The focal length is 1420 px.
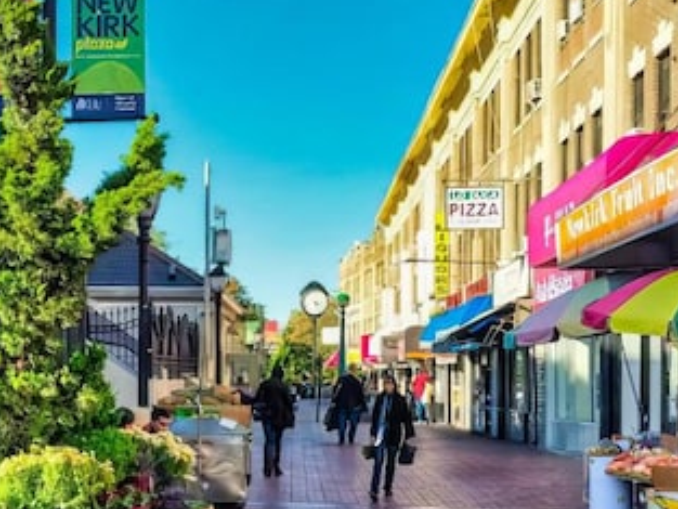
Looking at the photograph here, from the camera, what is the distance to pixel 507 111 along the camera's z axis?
3543cm

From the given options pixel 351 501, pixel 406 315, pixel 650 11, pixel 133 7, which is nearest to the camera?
pixel 133 7

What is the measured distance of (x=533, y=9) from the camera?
32.0 m

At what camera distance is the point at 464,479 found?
21.4m

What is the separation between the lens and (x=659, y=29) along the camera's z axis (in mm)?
21156

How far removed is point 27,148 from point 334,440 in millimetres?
28871

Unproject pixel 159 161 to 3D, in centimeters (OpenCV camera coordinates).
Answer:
(-70, -36, 550)

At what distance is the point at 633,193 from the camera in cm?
1408

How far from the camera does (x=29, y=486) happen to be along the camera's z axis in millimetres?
4881

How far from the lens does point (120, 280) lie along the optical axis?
129ft

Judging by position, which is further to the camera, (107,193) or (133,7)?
(133,7)

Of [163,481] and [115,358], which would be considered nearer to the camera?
[163,481]

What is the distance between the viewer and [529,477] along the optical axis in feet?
71.6

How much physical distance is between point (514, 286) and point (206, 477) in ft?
55.3

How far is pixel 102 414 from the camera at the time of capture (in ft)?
18.0

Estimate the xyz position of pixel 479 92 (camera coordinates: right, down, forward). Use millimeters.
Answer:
(4072, -4704, 41167)

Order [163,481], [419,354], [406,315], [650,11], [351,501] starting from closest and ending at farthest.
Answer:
1. [163,481]
2. [351,501]
3. [650,11]
4. [419,354]
5. [406,315]

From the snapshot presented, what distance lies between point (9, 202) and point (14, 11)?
737mm

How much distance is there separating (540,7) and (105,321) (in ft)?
40.1

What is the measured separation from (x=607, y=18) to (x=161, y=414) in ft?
36.5

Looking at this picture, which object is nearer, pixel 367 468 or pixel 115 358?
pixel 367 468

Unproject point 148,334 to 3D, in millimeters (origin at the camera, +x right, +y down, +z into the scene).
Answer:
(-2880, 1211, 21385)

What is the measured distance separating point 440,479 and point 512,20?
661 inches
